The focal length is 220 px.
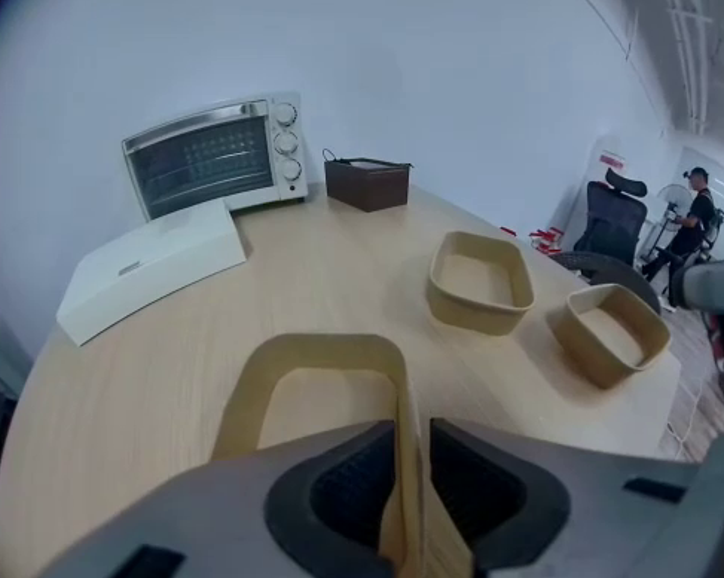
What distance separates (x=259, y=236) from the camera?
42.6 cm

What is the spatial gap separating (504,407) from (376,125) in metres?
0.889

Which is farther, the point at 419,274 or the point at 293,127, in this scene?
the point at 293,127

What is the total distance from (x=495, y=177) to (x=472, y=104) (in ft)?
1.281

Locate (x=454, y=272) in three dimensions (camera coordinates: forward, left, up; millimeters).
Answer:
(294, -127, 24)

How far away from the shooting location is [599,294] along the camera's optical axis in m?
0.200

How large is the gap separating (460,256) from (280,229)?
1.132ft

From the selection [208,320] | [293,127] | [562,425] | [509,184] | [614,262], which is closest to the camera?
[562,425]

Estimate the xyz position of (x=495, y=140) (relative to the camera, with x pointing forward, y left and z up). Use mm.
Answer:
(851, -599, 733)

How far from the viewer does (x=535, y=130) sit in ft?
2.819

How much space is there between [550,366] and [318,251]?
1.154ft

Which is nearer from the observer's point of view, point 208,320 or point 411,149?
point 208,320

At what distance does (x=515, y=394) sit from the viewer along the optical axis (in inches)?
6.01

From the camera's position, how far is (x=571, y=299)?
0.189 m

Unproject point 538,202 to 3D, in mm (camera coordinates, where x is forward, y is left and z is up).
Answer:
(1155, -1132, 604)

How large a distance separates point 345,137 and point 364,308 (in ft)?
2.328

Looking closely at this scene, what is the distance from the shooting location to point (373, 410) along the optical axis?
0.160m

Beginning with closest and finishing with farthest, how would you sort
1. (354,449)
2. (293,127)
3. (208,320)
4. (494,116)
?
(354,449), (208,320), (293,127), (494,116)

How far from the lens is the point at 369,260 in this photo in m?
0.336

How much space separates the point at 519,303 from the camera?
0.713 ft

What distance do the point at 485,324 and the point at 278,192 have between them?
1.781 ft

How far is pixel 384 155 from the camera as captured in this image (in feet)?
2.563

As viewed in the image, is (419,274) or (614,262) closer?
(419,274)
